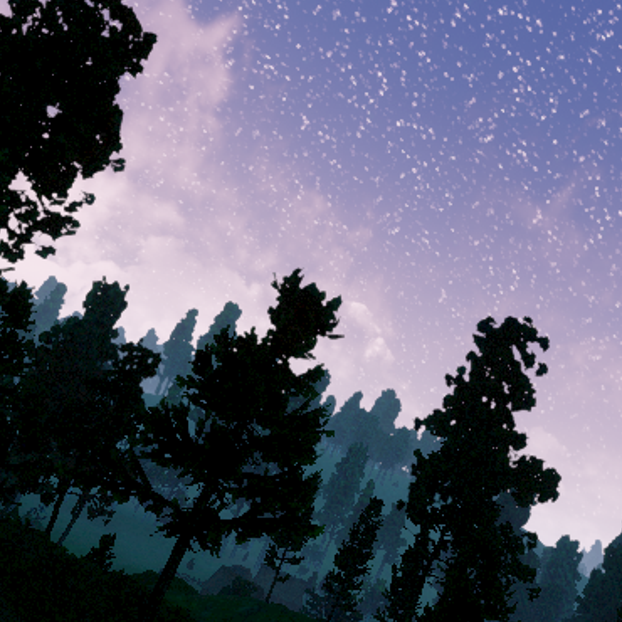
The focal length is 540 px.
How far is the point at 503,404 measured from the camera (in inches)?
2183

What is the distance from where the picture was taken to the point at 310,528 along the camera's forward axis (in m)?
13.7

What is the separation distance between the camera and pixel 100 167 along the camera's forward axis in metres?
26.7

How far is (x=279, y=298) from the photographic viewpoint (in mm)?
17448

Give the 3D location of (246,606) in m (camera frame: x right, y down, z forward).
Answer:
(-7.86, 36.75, 65.98)

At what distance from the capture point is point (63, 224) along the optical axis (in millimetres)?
26840

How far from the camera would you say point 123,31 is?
27.7 meters

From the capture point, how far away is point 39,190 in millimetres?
25662

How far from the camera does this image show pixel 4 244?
84.1ft

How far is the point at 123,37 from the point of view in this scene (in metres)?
27.8
